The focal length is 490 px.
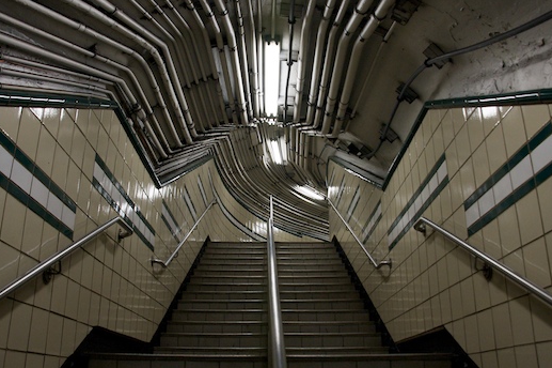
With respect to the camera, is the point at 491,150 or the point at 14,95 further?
the point at 491,150

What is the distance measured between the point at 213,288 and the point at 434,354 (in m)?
3.44

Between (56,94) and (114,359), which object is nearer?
(56,94)

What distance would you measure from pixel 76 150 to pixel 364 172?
13.6 feet

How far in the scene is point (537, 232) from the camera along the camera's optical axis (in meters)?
2.31

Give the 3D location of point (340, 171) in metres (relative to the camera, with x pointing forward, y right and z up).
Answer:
(8.35, 1.10, 0.21)

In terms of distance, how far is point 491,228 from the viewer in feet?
9.17

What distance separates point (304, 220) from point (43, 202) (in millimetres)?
10545

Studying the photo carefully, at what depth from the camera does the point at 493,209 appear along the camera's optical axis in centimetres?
277

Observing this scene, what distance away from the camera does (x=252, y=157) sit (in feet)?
33.9

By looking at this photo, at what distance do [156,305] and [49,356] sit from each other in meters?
2.18

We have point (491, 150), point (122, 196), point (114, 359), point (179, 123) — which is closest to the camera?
point (491, 150)

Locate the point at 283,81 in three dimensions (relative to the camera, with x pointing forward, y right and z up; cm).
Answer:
(676, 10, 141)

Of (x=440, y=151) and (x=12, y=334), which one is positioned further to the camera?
(x=440, y=151)

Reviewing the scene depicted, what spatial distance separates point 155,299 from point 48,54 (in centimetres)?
264

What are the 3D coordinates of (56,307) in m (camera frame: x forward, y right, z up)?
(2.81, -1.27, -0.71)

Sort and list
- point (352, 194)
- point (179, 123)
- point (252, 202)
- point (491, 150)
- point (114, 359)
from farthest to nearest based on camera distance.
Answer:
point (252, 202) → point (352, 194) → point (179, 123) → point (114, 359) → point (491, 150)

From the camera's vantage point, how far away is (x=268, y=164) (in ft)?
35.1

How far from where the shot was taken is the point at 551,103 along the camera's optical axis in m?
2.23

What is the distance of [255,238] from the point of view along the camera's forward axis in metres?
12.6

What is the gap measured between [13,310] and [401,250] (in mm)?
3310

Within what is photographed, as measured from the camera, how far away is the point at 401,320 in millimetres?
4422

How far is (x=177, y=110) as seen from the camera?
227 inches
